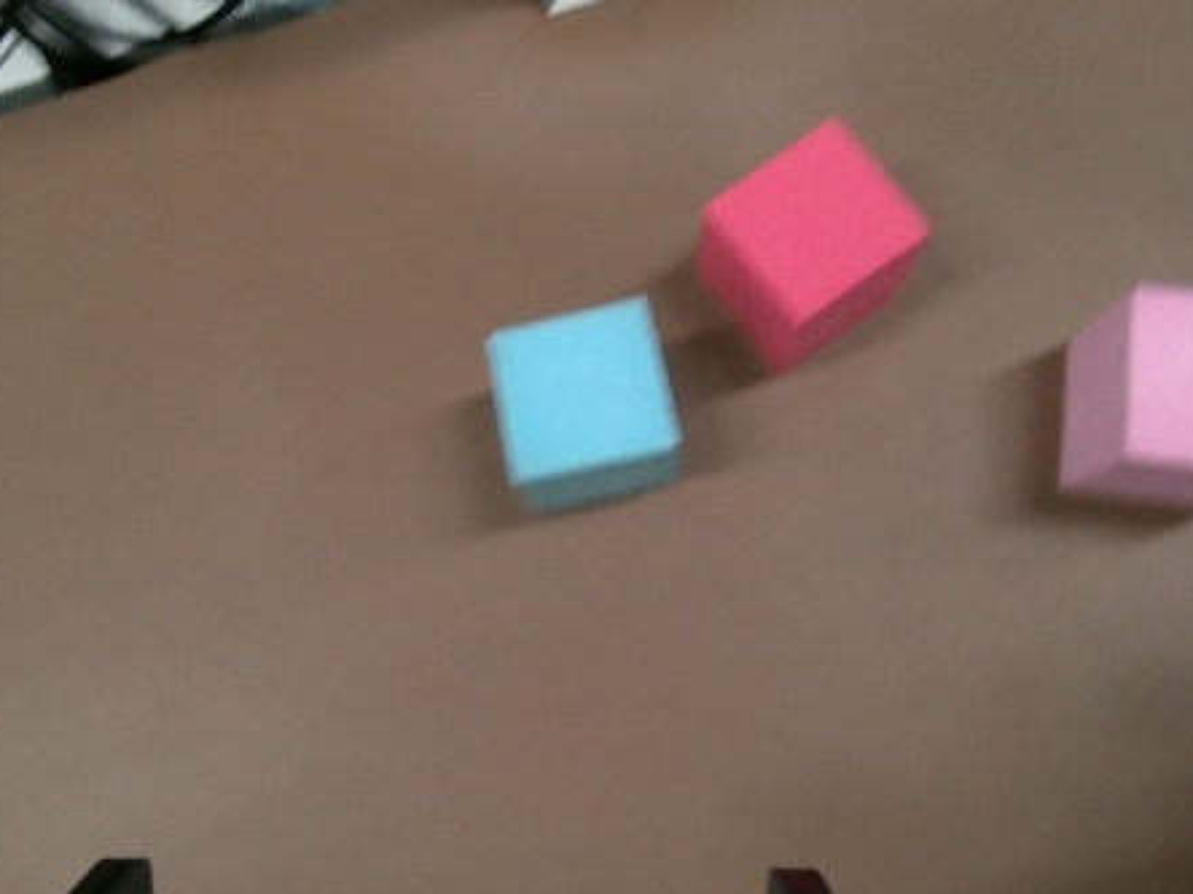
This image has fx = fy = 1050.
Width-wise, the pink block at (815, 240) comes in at 8 cm.
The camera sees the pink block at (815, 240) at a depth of 39 cm.
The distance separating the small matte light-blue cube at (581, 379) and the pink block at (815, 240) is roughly 10 cm.
